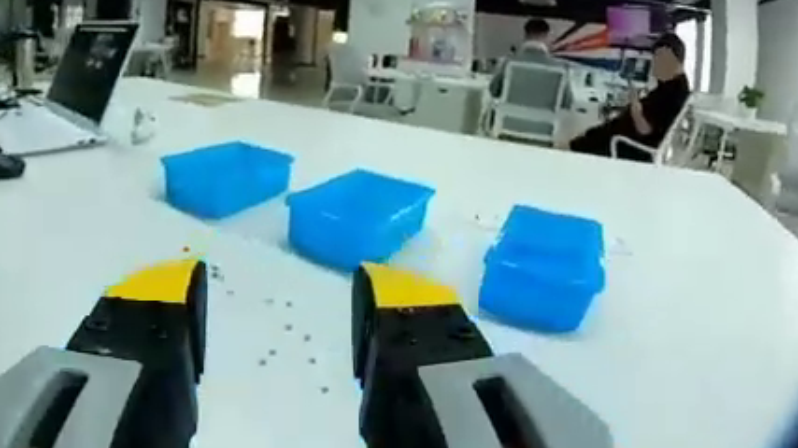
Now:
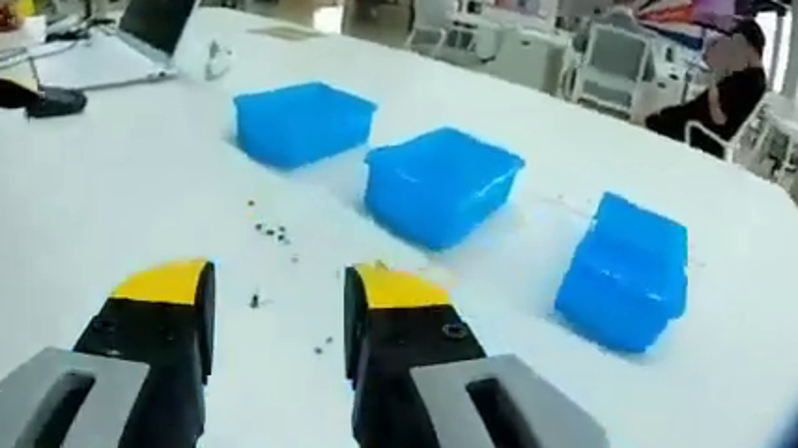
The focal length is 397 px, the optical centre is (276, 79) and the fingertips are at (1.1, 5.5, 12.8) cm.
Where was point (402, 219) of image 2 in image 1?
[324, 250]
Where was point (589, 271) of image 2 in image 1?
[507, 272]
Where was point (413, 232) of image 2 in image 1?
[335, 260]
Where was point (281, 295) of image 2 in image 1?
[222, 323]
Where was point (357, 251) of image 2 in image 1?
[286, 281]
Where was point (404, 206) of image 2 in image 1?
[326, 239]
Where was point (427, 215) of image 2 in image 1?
[347, 245]
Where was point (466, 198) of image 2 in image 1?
[382, 227]
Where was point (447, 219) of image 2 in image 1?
[366, 246]
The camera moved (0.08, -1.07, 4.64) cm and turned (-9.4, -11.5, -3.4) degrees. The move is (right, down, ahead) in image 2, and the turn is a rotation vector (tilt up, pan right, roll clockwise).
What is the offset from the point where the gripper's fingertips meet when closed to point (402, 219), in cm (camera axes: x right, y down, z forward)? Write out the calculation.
In image 1: (324, 250)
Lens distortion: too large to triangulate
Estimated depth ≈ 33.8 cm
Right of the camera ≈ 11.7 cm
Down from the camera ≈ 13.0 cm
From the fingertips = (right, down, depth) - fingertips = (11.7, 13.0, 33.8) - (1.1, 5.5, 12.8) = (10.6, 7.5, 21.0) cm
Would the fingertips close on that exact spot? no
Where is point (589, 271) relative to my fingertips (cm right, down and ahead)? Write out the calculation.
In image 1: (507, 272)
Lens distortion: too large to triangulate
Estimated depth ≈ 20.4 cm
Right of the camera ≈ 23.9 cm
Down from the camera ≈ 14.7 cm
From the fingertips = (right, down, depth) - fingertips = (23.9, 14.7, 20.4) - (1.1, 5.5, 12.8) = (22.8, 9.2, 7.6) cm
Would the fingertips close on that exact spot? no
